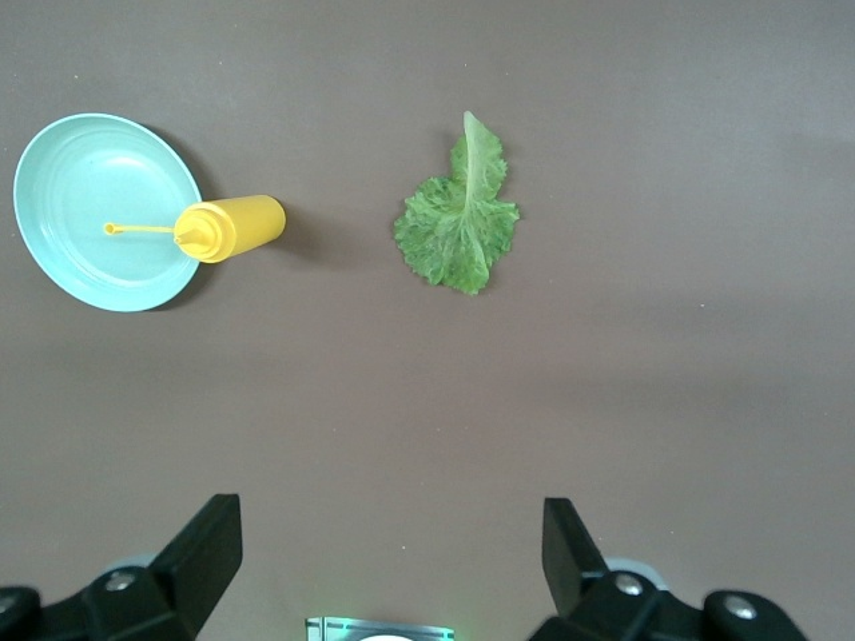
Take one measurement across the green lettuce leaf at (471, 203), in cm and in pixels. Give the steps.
Physical span ≈ 14.1 cm
Edges: (422, 276), (502, 159)
Apparent span = sqrt((502 - 422)^2 + (276 - 159)^2) = 142 px
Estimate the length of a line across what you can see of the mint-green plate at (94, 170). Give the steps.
Physical span ≈ 19.7 cm
Edges: (102, 307), (110, 115)
Apparent span = sqrt((110 - 102)^2 + (307 - 115)^2) = 192 px
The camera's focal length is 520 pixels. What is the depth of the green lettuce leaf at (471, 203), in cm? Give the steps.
Distance from the camera = focal length * physical span / apparent span = 520 * 14.1 / 142 = 51.6 cm
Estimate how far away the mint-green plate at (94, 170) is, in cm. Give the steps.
Distance from the camera = focal length * physical span / apparent span = 520 * 19.7 / 192 = 53.4 cm
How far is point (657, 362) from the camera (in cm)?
56.2
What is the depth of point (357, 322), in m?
0.567
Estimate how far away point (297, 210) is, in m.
0.536
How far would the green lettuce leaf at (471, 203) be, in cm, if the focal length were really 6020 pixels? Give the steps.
Distance from the camera = focal length * physical span / apparent span = 6020 * 14.1 / 142 = 597.8 cm
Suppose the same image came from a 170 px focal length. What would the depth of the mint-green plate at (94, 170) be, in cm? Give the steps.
Distance from the camera = focal length * physical span / apparent span = 170 * 19.7 / 192 = 17.4 cm
